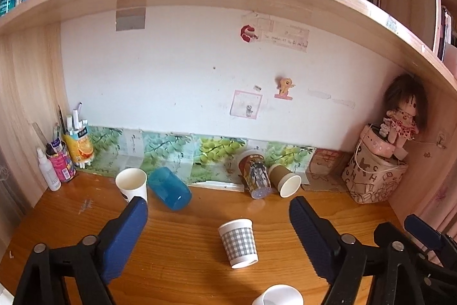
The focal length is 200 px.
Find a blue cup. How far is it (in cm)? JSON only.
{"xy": [175, 194], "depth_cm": 43.5}
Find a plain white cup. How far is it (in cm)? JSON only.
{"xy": [280, 301], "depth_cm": 26.0}
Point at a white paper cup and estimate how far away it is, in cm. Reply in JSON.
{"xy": [236, 233], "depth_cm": 34.8}
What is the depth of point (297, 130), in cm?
54.0
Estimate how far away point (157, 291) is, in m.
0.281
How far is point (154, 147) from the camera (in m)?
0.585
